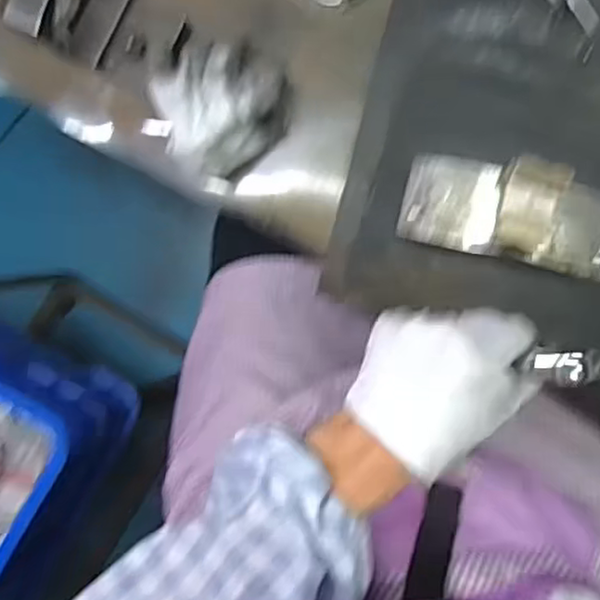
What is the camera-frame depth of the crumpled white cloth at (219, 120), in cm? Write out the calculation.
Edge pixels: (148, 93), (291, 93)
True span across the line of sight ≈ 10.0 cm
Span in the image = 291 − 148 = 143 px
Focal length ≈ 650 px
Depth = focal length × true span / span in the image = 650 × 10.0 / 143 = 45.5 cm
